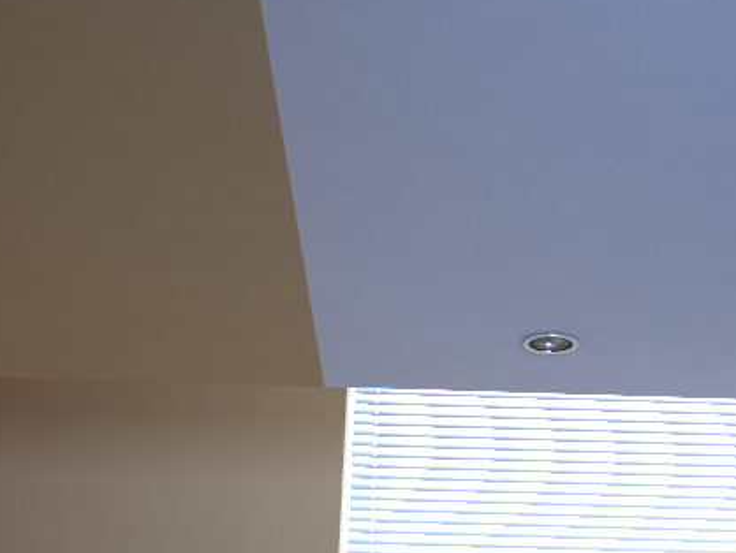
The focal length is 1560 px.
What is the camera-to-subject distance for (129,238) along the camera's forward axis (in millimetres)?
5168

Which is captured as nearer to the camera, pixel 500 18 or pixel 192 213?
pixel 500 18

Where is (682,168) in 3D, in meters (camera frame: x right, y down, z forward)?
(0.91, -0.32, 4.51)

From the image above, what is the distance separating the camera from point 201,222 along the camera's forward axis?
198 inches

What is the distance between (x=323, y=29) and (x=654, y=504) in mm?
5022

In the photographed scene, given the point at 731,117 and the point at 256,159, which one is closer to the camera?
the point at 731,117

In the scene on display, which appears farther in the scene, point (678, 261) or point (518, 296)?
point (518, 296)

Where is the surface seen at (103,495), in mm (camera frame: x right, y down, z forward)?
(-1349, 1122, 8045)

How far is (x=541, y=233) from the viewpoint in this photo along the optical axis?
4.97 meters

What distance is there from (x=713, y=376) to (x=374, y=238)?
1.81 m

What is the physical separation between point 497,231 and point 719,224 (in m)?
0.70

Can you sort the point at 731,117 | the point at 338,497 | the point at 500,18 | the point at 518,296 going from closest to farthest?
the point at 500,18 < the point at 731,117 < the point at 518,296 < the point at 338,497

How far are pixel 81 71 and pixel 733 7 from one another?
169 centimetres

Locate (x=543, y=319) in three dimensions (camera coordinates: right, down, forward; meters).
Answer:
(0.64, 0.16, 5.66)

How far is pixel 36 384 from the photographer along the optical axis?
829 centimetres

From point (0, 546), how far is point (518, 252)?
3950 mm

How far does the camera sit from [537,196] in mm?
4728

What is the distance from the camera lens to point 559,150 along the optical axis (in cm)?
444

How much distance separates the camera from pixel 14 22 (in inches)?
156

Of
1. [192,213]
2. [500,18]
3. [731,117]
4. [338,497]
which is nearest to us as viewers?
[500,18]

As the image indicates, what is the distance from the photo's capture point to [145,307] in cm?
573

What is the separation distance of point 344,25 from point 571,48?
1.88 ft

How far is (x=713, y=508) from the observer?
27.1ft
